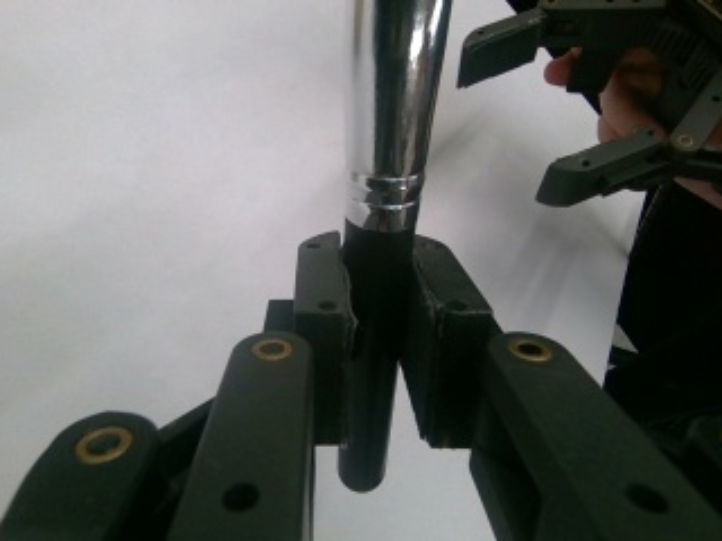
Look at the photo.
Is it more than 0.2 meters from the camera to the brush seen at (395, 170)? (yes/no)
no
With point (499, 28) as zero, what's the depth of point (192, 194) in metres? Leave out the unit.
-0.046
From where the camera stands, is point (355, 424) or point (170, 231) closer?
point (355, 424)
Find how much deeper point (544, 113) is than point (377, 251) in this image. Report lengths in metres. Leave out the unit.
0.302
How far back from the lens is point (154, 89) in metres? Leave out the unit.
0.180
